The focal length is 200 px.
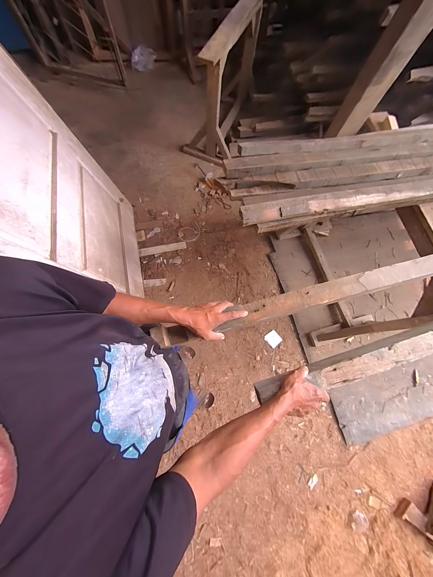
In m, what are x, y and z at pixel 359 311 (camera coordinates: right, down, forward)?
(1.044, 0.171, 1.445)

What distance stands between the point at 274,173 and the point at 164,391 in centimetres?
81.6

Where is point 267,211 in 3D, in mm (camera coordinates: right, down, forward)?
(180, -276, 706)

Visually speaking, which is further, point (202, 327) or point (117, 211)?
point (117, 211)

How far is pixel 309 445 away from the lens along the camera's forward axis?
1253 millimetres

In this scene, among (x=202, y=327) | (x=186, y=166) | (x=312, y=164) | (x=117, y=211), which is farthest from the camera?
(x=186, y=166)

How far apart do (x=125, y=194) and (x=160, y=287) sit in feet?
3.173

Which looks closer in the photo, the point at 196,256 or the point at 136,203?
the point at 196,256

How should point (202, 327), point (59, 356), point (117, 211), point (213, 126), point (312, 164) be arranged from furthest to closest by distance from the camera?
point (213, 126) > point (117, 211) > point (312, 164) > point (202, 327) > point (59, 356)

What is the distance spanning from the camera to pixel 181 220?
1.699 metres

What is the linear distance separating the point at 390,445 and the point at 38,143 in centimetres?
252.1

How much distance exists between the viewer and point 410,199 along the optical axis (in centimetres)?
77.1

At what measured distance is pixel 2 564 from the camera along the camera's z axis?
0.421 ft

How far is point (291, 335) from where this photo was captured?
1409mm

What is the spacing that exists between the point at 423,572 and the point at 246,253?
6.649ft

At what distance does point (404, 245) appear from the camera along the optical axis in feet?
5.334

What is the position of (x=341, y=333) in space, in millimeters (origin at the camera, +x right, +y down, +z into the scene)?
(797, 289, 1267)

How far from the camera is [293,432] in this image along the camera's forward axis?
126.6 cm

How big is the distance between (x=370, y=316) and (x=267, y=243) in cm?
91.1

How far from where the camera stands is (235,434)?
0.388 meters

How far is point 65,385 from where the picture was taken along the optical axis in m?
0.208

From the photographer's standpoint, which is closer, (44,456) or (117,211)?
(44,456)

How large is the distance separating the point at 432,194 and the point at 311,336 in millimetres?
949
